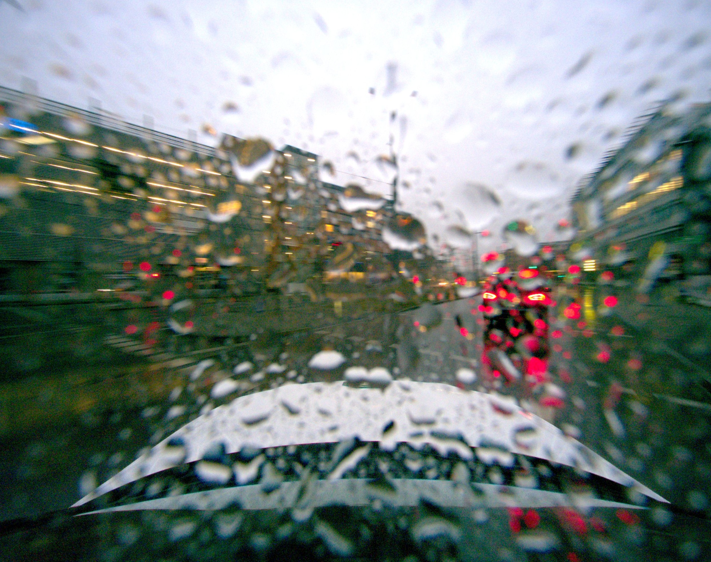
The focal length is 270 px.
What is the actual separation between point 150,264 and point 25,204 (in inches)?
503

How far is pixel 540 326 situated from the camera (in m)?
7.70

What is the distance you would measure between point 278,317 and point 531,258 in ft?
25.1

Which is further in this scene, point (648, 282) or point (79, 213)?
point (648, 282)

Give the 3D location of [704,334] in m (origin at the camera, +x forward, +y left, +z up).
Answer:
(6.80, -8.78, -1.40)

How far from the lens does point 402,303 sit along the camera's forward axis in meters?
15.6

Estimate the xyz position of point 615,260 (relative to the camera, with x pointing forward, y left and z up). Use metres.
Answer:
(50.82, -48.65, 3.60)

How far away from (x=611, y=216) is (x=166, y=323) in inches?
2753

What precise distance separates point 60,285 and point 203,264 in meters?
27.0

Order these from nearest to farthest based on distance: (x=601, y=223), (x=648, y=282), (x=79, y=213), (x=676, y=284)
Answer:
1. (x=676, y=284)
2. (x=79, y=213)
3. (x=648, y=282)
4. (x=601, y=223)

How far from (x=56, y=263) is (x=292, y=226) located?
124 feet

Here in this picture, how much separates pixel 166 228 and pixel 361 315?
3993cm

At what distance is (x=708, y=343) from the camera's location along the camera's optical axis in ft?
19.6

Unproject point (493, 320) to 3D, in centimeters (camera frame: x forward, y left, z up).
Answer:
(808, -403, -123)

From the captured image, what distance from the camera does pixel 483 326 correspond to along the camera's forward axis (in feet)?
27.6

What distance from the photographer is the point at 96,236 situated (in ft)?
111

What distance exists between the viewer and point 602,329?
8.19 meters

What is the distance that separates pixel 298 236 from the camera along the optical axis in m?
13.8

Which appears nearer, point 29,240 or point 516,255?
point 516,255

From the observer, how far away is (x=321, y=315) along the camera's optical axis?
11.6m

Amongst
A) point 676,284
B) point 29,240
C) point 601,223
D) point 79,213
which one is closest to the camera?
point 676,284

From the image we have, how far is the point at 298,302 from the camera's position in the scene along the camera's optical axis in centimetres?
808

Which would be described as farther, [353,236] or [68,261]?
[353,236]
